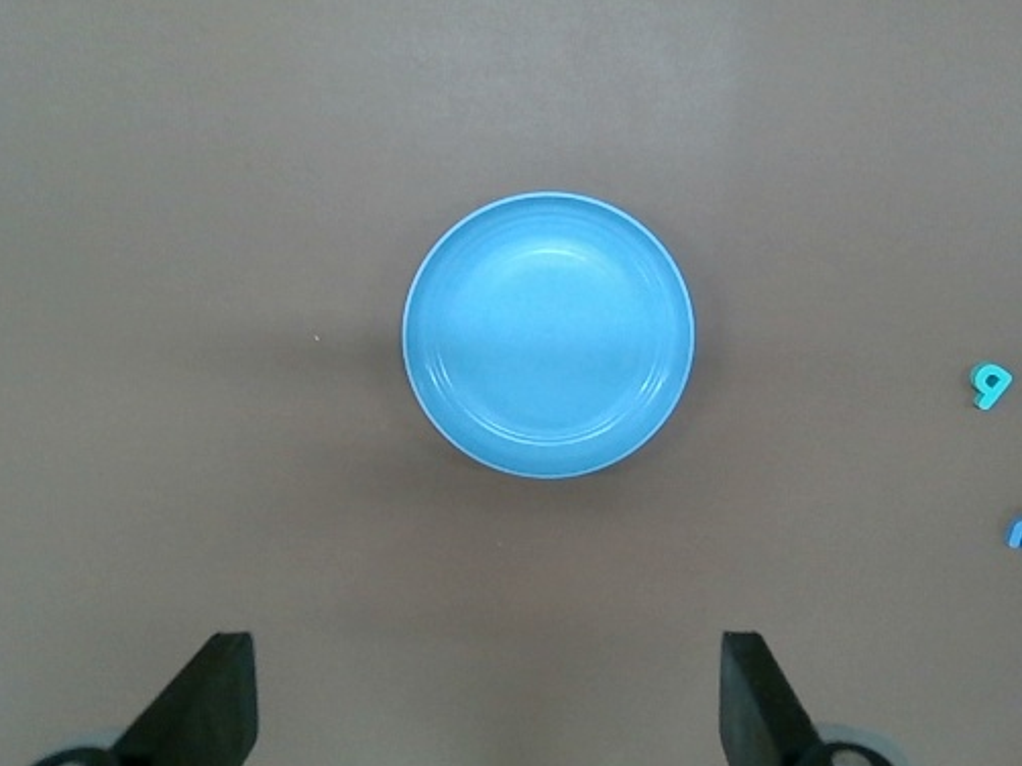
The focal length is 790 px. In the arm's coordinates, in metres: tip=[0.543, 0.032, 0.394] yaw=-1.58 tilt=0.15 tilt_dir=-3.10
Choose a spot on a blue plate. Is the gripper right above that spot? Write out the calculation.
Blue plate: at (548, 326)
Spot straight below the gripper: (520, 306)
Offset right in the image ≈ 0.020 m
Offset up in the image ≈ -0.015 m
Image right, in the arm's axes = (cos(yaw), sin(yaw)) = (cos(-1.58), sin(-1.58)) = (-0.009, -1.000)
Image up, in the arm's axes = (-sin(yaw), cos(yaw)) = (1.000, -0.009)
Move = offset right × image right + offset up × image up = 0.020 × (-0.009, -1.000) + (-0.015) × (1.000, -0.009) = (-0.015, -0.020) m
Target = tip + move = (0.543, 0.032) + (-0.015, -0.020) = (0.528, 0.012) m
Length of the move = √((-0.015)² + (-0.020)²) = 0.025 m
Lined up (within 0.02 m)? 0.025 ≥ 0.02, so no
